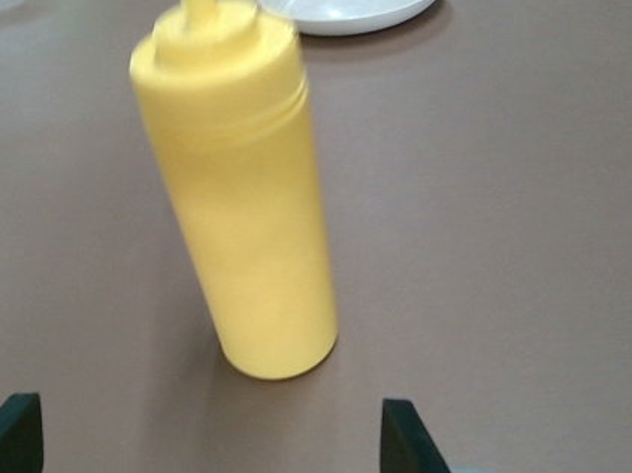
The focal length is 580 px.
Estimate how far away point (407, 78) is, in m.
0.478
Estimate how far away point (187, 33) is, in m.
0.183
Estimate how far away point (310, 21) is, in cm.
54.7
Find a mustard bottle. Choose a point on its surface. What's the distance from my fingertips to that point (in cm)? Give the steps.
Where the fingertips would meet: at (216, 411), depth ≈ 16.4 cm
Mustard bottle: at (232, 190), depth ≈ 20.3 cm
Forward = object depth - fingertip depth = 20.3 - 16.4 = 3.9 cm
Right of the fingertips ≈ 0.3 cm
Down from the fingertips ≈ -6.3 cm
Straight-line distance = √(forward² + right² + down²) = √(3.9² + 0.3² + (-6.3)²) = 7.4 cm
